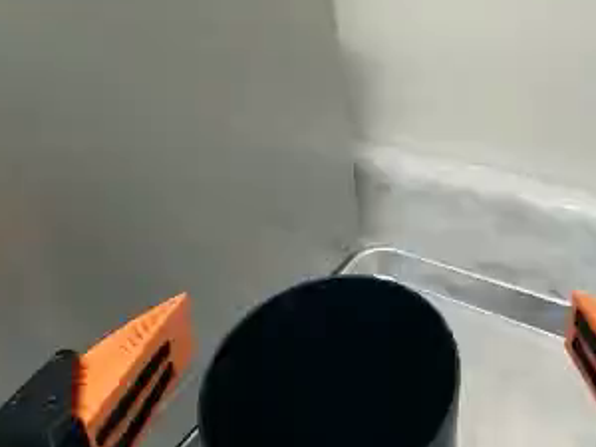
1. Based on this photo, what's the distance between the surface at x=513, y=410 and the surface at x=269, y=52 in millimeters?
279 mm
2. ok so the surface at x=269, y=52 and the surface at x=110, y=34, which one is further away from the camera in this shot
The surface at x=269, y=52
3. Give me the range from the camera to the surface at x=513, y=410. I need it in millimeters.
309 mm
4. Depth estimate for the surface at x=465, y=223, please. I need it in millimeters.
388 mm
5. Determine whether the surface at x=388, y=22 is located at a distance greater than 500 mm from the camera.
No
